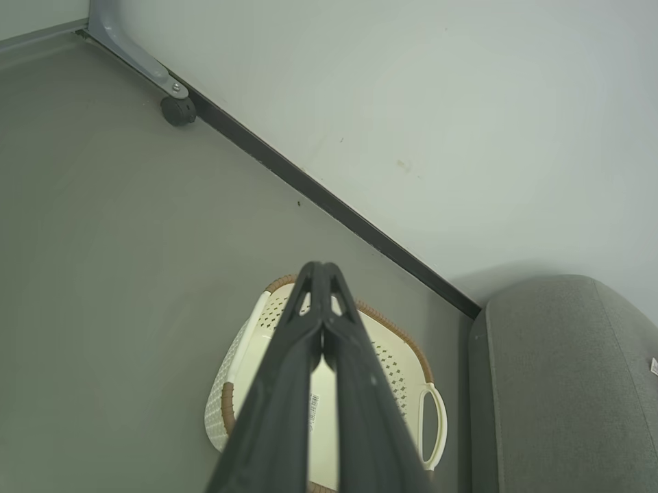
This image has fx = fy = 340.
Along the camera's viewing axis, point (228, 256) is 0.58 m out.
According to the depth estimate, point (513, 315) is 0.70 m from the camera.
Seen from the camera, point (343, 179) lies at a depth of 0.72 m.
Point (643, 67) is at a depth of 0.47 m.
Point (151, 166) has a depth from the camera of 0.58 m.
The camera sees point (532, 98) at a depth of 0.54 m.
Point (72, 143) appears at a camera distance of 0.51 m.
